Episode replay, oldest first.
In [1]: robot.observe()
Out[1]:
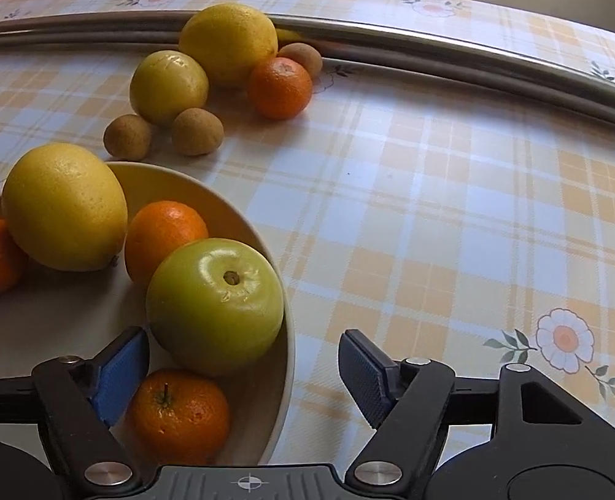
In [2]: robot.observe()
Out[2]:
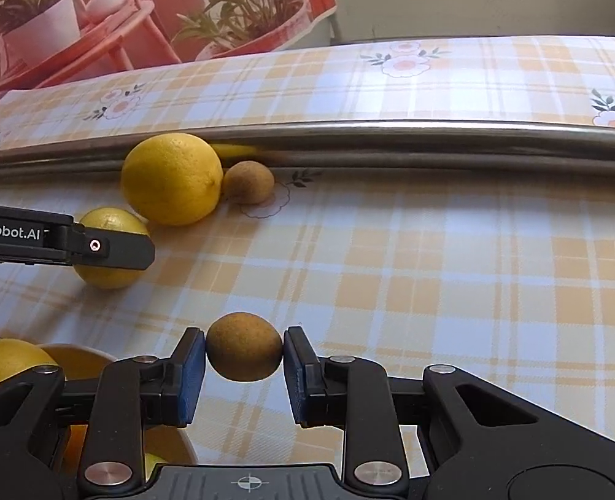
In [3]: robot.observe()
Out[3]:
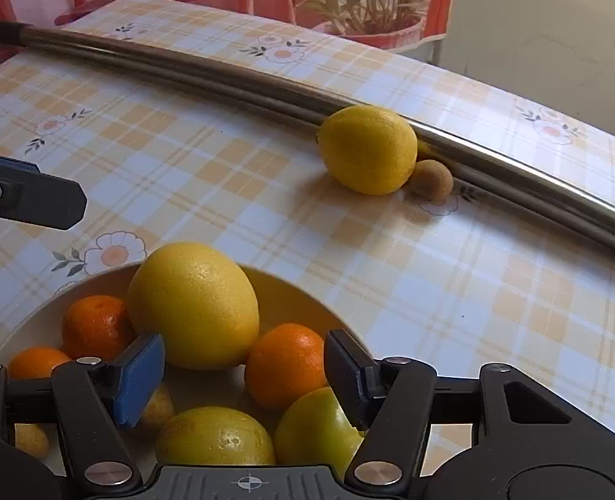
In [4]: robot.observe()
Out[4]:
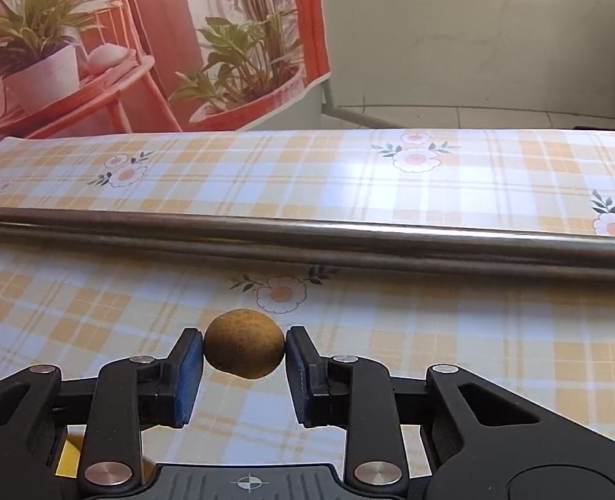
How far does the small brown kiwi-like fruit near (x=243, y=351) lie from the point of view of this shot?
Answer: Approx. 5.1 inches
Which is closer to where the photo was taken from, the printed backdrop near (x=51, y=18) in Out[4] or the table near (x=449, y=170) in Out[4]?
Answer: The table
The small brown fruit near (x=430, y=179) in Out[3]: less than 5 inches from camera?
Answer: Nope
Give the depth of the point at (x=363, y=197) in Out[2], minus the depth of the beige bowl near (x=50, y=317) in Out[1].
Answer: 2.8 inches
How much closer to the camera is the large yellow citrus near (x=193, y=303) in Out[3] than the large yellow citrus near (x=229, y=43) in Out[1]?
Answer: 2.6 inches
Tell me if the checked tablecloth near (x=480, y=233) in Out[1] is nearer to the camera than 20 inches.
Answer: Yep
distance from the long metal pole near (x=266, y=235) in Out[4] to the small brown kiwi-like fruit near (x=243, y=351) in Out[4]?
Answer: Approx. 6.3 inches
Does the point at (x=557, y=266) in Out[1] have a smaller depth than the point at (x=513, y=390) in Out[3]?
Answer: Nope
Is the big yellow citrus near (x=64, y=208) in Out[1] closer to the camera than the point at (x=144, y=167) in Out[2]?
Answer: Yep
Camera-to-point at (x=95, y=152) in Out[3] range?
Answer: Approx. 12.6 inches
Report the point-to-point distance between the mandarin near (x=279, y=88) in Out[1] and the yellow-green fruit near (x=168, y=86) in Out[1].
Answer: Approx. 2.4 inches
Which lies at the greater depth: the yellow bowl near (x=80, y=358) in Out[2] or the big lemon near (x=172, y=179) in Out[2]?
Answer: The big lemon
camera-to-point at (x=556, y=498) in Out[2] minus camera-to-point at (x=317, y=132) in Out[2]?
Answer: Approx. -8.1 inches
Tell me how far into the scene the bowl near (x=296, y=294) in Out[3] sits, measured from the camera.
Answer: Approx. 8.5 inches
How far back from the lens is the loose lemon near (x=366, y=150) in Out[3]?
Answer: Approx. 10.3 inches
